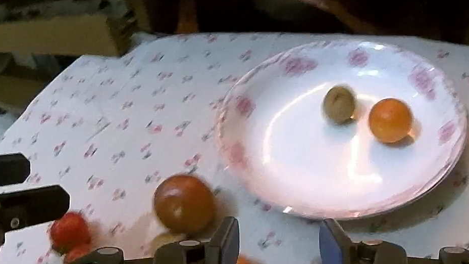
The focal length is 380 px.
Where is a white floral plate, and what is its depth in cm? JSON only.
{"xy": [309, 166], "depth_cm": 27.3}
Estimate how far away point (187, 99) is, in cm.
36.1
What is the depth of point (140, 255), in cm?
24.3
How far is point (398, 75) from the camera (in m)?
0.308
